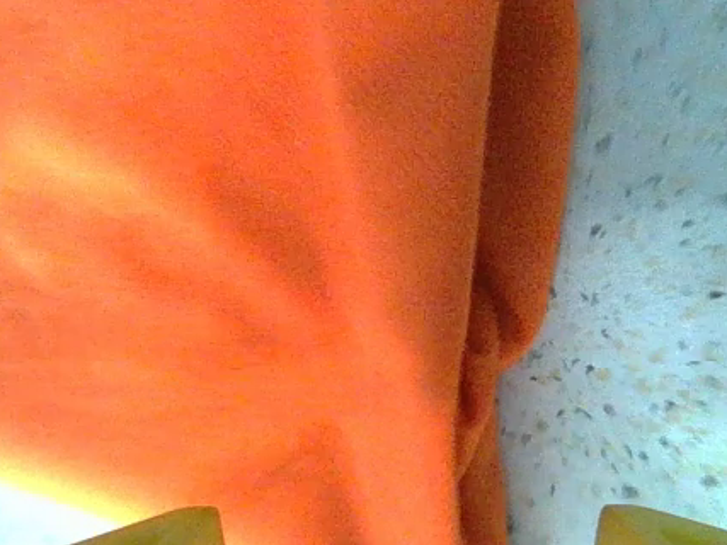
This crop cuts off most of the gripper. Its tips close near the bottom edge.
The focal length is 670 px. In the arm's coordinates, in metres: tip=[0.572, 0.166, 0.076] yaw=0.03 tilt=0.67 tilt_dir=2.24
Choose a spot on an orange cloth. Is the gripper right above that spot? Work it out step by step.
Orange cloth: at (210, 174)
Going straight down, the gripper lands at: (525, 462)
Gap right in the picture ≈ -0.059 m
Gap up in the picture ≈ 0.064 m
Picture right, in the arm's axes = (cos(yaw), sin(yaw)) = (cos(0.03), sin(0.03)) = (1.000, 0.030)
Picture up, in the arm's axes = (-sin(yaw), cos(yaw)) = (-0.030, 1.000)
Move = gap right × picture right + gap up × picture up = -0.059 × (1.000, 0.030) + 0.064 × (-0.030, 1.000) = (-0.061, 0.062) m
Target = tip + move = (0.572, 0.166) + (-0.061, 0.062) = (0.511, 0.228) m
Distance to move = √((-0.061)² + 0.062²) = 0.087 m
Lined up (within 0.02 m)? 0.087 ≥ 0.02, so no
